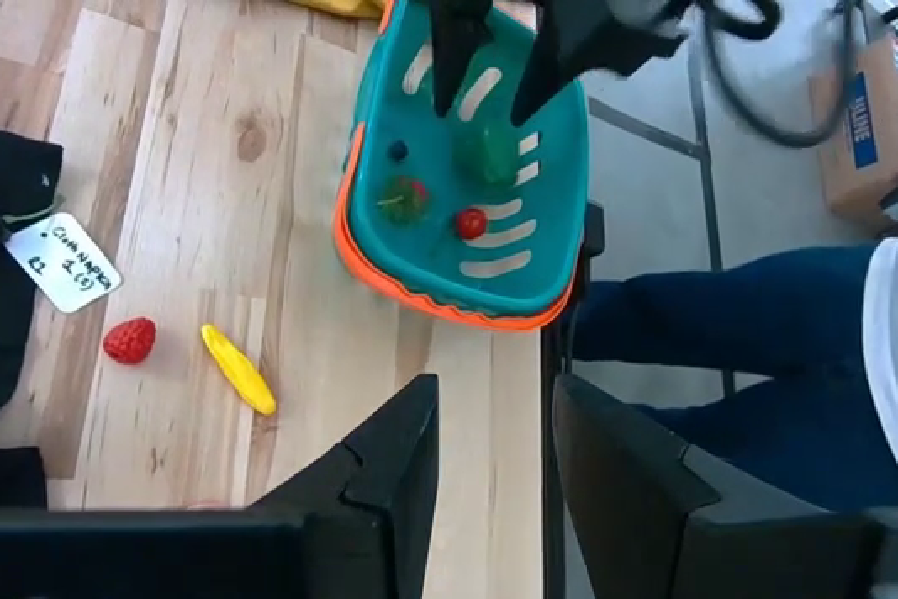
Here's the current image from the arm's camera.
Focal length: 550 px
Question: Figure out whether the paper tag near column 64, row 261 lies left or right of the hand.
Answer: left

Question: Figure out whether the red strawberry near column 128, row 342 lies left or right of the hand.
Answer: left

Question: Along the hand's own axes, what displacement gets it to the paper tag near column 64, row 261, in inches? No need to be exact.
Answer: 9 to the left, 1 down, 8 forward

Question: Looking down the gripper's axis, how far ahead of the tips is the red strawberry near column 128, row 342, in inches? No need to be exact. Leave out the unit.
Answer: 7

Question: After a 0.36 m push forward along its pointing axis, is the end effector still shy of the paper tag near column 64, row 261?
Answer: no

